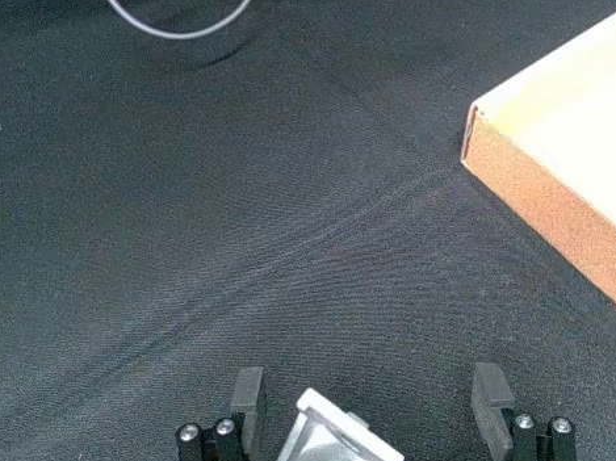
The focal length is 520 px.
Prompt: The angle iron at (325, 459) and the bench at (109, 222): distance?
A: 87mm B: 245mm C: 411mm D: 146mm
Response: D

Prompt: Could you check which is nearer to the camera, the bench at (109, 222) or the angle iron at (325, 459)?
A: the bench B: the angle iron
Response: B

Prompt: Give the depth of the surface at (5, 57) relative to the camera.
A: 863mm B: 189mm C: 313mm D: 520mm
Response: C

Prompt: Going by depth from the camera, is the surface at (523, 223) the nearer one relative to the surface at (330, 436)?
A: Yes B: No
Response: B

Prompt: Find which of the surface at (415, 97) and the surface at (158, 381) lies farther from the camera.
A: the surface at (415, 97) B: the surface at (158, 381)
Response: A

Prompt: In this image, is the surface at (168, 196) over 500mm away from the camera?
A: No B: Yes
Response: A

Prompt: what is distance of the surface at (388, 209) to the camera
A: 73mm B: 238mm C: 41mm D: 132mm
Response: B

